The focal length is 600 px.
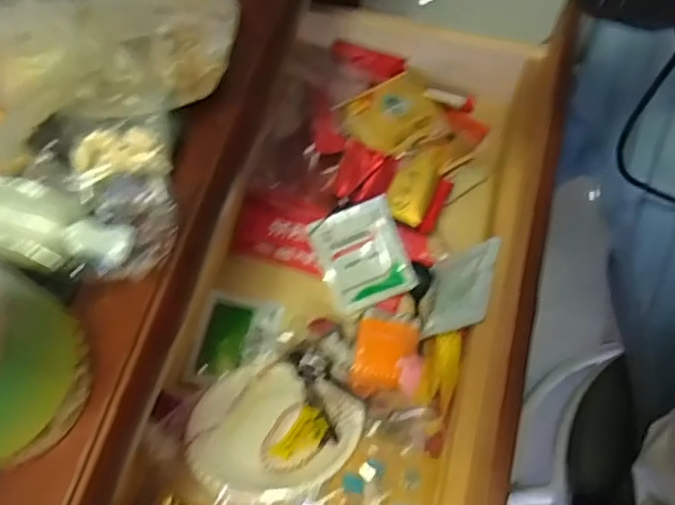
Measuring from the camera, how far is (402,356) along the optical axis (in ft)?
1.633

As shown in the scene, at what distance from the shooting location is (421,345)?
50.7 centimetres

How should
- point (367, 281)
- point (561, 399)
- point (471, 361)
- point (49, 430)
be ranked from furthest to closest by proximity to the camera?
point (561, 399)
point (367, 281)
point (471, 361)
point (49, 430)

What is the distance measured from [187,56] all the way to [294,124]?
0.284 m

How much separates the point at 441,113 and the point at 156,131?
0.340 meters

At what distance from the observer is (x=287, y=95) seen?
23.21 inches

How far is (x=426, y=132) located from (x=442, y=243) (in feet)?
0.353

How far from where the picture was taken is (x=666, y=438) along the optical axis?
16.20 inches

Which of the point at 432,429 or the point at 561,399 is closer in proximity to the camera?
the point at 432,429

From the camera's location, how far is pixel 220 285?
54.1 cm

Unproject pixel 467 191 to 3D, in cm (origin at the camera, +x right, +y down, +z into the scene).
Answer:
(12.5, -5.9, 57.3)

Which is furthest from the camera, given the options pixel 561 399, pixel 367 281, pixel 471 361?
pixel 561 399

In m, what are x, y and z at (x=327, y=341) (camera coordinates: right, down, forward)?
(-0.009, 0.077, 0.514)

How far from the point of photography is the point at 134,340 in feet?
1.054

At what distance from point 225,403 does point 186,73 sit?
0.837 ft

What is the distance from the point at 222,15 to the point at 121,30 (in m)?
0.056

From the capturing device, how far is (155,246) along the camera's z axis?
0.937 ft

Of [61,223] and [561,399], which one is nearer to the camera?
[61,223]

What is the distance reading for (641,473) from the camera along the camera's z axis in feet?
1.356

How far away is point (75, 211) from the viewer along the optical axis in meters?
0.298

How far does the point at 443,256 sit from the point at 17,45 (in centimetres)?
37.6

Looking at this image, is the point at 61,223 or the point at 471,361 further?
the point at 471,361

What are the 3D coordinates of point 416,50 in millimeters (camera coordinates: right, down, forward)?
(78, -198, 586)
